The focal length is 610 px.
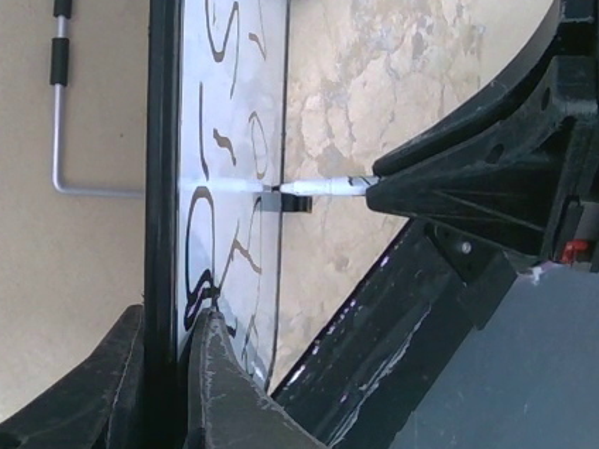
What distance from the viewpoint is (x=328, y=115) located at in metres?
0.449

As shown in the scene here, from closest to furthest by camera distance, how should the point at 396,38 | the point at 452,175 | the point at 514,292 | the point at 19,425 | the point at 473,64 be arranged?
the point at 19,425 → the point at 452,175 → the point at 396,38 → the point at 473,64 → the point at 514,292

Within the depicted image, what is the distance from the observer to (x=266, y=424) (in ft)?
0.266

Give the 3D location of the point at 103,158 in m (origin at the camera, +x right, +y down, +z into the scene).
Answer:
(-0.117, -0.039, 0.350)

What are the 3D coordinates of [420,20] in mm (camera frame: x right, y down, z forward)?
(93, -161, 497)

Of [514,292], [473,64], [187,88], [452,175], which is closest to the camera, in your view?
[187,88]

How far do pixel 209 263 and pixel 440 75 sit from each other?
16.26 inches

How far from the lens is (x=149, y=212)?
0.358ft

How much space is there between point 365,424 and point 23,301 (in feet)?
0.912

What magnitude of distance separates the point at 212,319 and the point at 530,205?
0.560 ft

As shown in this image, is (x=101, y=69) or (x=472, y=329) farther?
(x=472, y=329)

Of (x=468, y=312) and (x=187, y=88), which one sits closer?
(x=187, y=88)

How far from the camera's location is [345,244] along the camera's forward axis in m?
0.465

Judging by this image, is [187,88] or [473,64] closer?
[187,88]

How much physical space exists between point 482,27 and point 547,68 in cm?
33.6

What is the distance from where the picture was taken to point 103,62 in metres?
0.346

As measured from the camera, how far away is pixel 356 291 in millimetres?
475

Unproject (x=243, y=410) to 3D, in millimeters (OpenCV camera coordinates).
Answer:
(-8, 26, 85)

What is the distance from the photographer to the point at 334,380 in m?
0.460

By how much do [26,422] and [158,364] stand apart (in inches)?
1.35

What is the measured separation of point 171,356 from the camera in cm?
10.9

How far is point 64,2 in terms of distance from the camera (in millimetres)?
328

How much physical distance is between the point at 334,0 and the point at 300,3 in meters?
0.031
